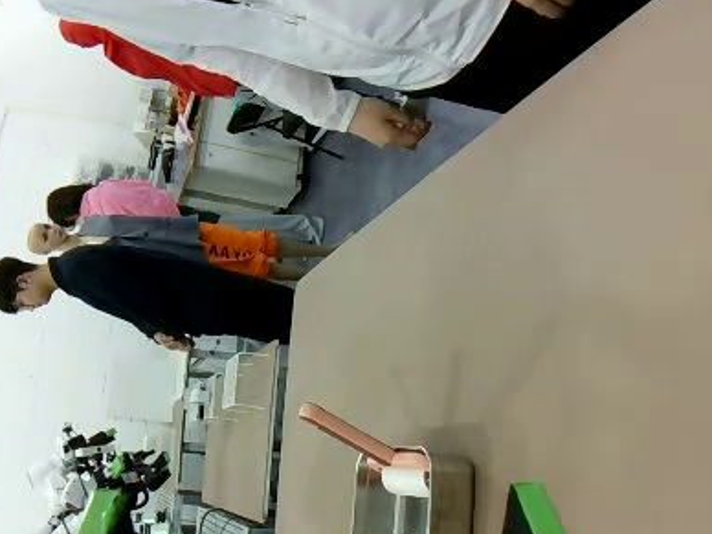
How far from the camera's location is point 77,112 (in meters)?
4.68

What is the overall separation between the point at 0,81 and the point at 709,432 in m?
4.97

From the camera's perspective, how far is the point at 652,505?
41.4 centimetres

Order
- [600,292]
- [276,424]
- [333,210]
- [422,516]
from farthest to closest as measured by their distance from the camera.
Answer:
[333,210] > [276,424] > [422,516] > [600,292]

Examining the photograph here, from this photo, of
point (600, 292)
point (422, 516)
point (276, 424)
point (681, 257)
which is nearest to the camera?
point (681, 257)

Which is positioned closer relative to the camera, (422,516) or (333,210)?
(422,516)

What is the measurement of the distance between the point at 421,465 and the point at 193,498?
3.47 meters

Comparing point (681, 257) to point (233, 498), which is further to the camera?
point (233, 498)

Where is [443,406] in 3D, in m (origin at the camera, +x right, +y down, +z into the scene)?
(0.096, 0.151, 0.712)

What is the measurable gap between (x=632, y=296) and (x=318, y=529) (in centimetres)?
67.5

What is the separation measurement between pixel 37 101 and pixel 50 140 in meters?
0.33

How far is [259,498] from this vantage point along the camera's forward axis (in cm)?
200.3

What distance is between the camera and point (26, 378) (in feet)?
13.45

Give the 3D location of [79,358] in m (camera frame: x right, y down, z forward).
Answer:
(-1.897, 0.606, 4.287)

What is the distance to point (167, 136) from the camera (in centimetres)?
424.4

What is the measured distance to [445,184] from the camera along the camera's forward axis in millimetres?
807

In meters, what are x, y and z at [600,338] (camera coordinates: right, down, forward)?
(0.195, 0.054, 0.504)

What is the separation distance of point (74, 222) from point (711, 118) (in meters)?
3.70

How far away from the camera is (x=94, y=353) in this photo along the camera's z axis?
433.9 cm

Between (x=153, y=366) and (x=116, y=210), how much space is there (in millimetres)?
1490

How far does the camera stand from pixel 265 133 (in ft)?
13.81

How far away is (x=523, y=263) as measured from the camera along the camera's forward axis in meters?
0.62

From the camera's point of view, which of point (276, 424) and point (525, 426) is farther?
point (276, 424)
